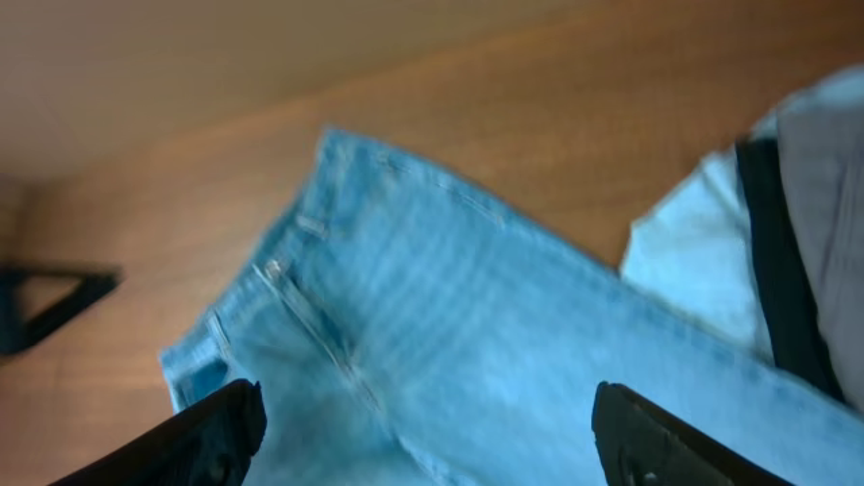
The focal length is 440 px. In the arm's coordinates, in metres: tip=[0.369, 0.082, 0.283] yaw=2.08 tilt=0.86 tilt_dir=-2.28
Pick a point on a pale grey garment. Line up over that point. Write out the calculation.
Pale grey garment: pixel (820, 139)
Going straight down, the gripper lands at: (564, 406)
Offset right in the image ≈ 0.200 m
Offset up in the image ≈ 0.184 m
Image right, in the arm's axes = (cos(yaw), sin(yaw)) = (cos(2.08), sin(2.08)) = (-0.487, 0.873)
Image up, in the arm's axes = (-sin(yaw), cos(yaw)) = (-0.873, -0.487)
Move = offset right * image right + offset up * image up = 0.200 * (-0.487, 0.873) + 0.184 * (-0.873, -0.487) = (-0.258, 0.085) m
Target = tip + move = (0.369, 0.082) + (-0.258, 0.085) = (0.111, 0.167) m
Distance to move = sqrt((-0.258)^2 + 0.085^2) = 0.272 m
Lined up before the move (within 0.02 m)? 0.272 >= 0.02, so no
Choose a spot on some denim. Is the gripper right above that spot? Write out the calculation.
Denim: pixel (427, 330)
Going straight down, the gripper lands at: (564, 406)
Offset right in the image ≈ -0.120 m
Offset up in the image ≈ 0.068 m
Image right, in the arm's axes = (cos(yaw), sin(yaw)) = (cos(2.08), sin(2.08)) = (-0.487, 0.873)
Image up, in the arm's axes = (-sin(yaw), cos(yaw)) = (-0.873, -0.487)
Move = offset right * image right + offset up * image up = -0.120 * (-0.487, 0.873) + 0.068 * (-0.873, -0.487) = (-0.001, -0.138) m
Target = tip + move = (0.369, 0.082) + (-0.001, -0.138) = (0.368, -0.056) m
Distance to move = sqrt((-0.001)^2 + (-0.138)^2) = 0.138 m
Lined up (within 0.02 m)? 0.138 >= 0.02, so no
